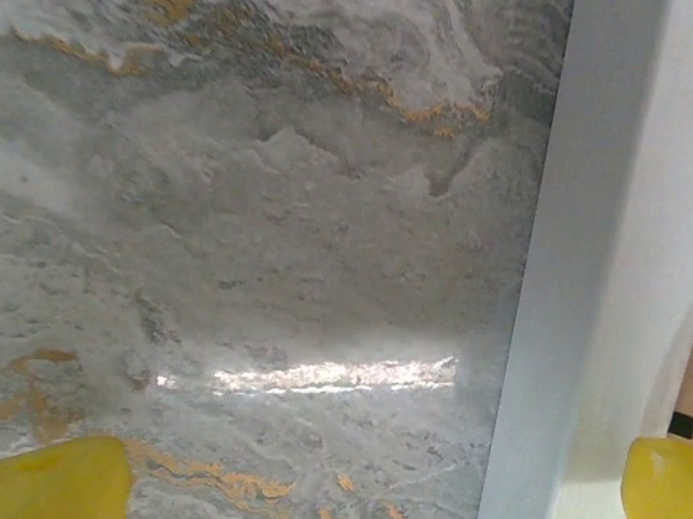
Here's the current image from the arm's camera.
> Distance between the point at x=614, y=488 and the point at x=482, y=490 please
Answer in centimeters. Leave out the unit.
3.3
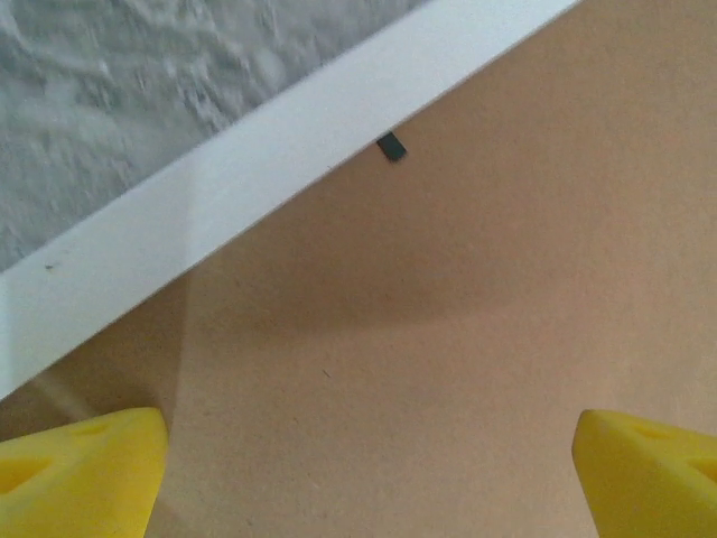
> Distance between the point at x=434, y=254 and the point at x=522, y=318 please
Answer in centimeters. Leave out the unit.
3.8
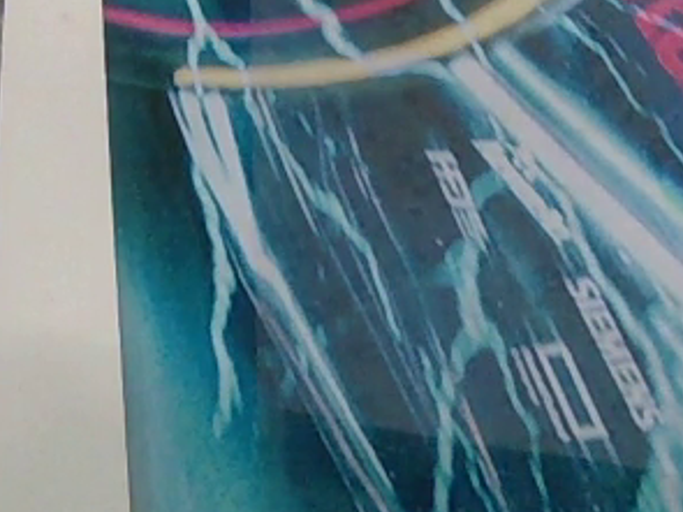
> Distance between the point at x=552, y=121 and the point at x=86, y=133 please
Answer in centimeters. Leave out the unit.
10.3
